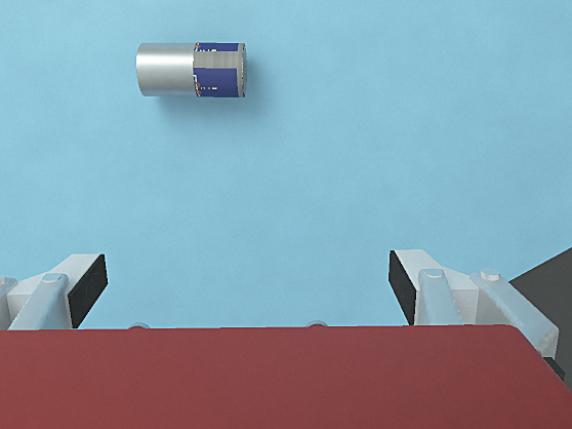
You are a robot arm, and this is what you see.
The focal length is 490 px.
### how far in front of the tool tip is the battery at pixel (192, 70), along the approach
around 9.4 cm

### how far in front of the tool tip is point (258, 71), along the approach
around 11.9 cm

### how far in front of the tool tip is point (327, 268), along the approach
around 10.8 cm

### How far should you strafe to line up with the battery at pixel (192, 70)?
left 3.0 cm

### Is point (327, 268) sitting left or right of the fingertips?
right

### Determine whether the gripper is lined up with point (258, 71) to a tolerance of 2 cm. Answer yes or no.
no

